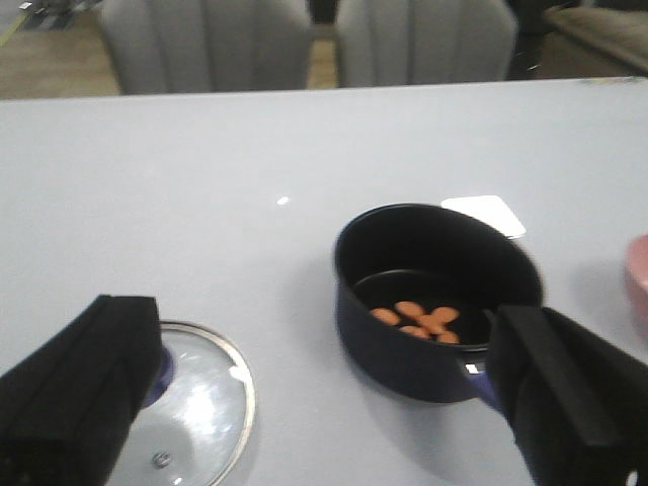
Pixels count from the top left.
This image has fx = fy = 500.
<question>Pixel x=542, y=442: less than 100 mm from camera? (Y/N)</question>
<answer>Y.</answer>
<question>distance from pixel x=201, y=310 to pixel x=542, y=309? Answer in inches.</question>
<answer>16.2 in.</answer>
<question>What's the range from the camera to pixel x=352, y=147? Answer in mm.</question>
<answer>730 mm.</answer>
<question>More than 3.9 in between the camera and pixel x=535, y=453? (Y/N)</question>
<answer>N.</answer>
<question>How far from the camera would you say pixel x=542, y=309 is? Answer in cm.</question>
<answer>9.4 cm.</answer>
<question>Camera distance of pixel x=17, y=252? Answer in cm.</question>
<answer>52.0 cm.</answer>
